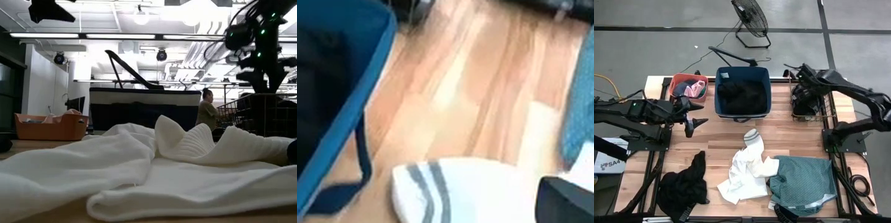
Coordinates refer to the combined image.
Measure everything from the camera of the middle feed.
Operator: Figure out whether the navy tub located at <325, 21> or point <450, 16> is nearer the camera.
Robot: navy tub located at <325, 21>
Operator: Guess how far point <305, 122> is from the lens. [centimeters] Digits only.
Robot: 41.6
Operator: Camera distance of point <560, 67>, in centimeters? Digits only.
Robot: 66.0
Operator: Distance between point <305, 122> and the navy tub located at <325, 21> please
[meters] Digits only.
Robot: 0.099
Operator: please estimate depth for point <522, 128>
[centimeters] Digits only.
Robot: 56.0
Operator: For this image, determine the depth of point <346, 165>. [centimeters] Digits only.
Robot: 45.9
